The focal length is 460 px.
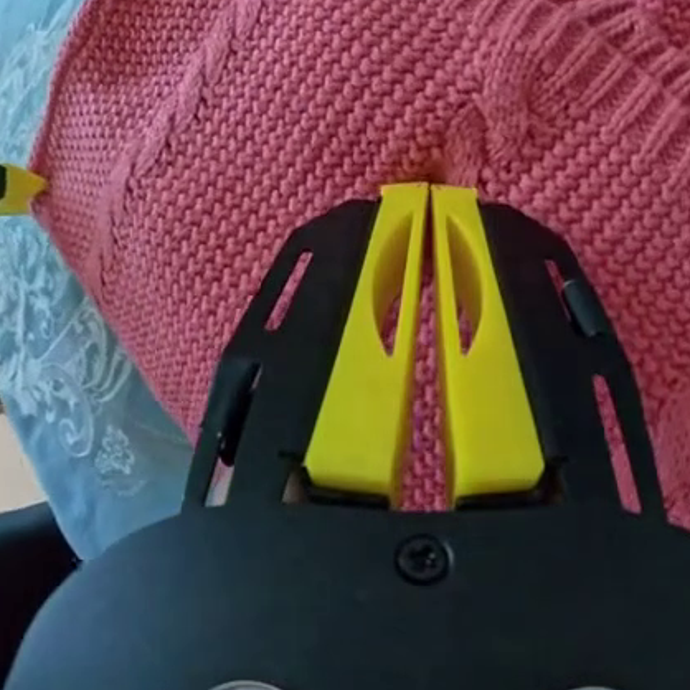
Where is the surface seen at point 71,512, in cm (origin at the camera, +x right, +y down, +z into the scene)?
(-31.0, 20.7, 48.6)

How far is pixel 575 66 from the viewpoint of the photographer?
15.3 centimetres

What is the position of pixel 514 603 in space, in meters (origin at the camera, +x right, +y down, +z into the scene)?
(0.018, 0.032, 0.051)

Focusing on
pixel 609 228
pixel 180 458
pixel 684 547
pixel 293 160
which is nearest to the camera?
pixel 684 547

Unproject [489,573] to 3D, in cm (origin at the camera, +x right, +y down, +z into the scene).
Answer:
(1.6, 2.9, 5.3)

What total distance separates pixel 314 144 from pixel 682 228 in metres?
0.17

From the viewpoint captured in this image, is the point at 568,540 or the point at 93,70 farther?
the point at 93,70

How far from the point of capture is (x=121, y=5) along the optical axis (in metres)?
0.24

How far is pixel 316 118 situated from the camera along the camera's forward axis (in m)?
0.20

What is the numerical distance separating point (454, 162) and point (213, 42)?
160mm

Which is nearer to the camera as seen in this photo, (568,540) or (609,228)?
(568,540)

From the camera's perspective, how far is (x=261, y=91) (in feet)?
0.69

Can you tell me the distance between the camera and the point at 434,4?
169 millimetres

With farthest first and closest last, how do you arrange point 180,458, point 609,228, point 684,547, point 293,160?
point 180,458
point 293,160
point 609,228
point 684,547

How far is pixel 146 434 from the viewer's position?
400 mm

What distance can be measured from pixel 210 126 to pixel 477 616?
24.6cm

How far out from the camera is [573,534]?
0.178ft

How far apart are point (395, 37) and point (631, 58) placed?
110 mm

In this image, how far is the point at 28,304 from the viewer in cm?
45.3

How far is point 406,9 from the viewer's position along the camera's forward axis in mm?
173

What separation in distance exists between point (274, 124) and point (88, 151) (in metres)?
0.16

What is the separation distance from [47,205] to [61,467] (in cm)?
30.2

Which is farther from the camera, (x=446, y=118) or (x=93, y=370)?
(x=93, y=370)
